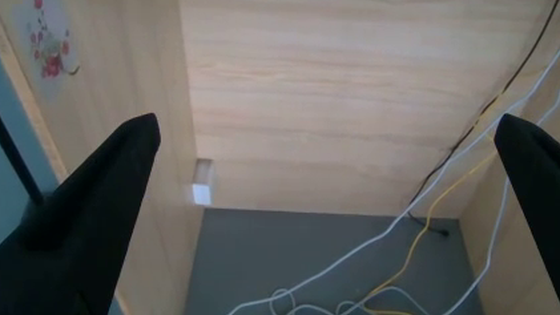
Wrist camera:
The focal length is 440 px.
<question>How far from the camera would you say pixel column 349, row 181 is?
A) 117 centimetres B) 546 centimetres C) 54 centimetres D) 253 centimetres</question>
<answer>A</answer>
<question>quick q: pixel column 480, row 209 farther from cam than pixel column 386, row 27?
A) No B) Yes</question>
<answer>B</answer>
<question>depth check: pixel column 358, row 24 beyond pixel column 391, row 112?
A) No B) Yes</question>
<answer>A</answer>
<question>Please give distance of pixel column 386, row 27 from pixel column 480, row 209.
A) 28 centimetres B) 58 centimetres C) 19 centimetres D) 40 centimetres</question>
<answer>B</answer>
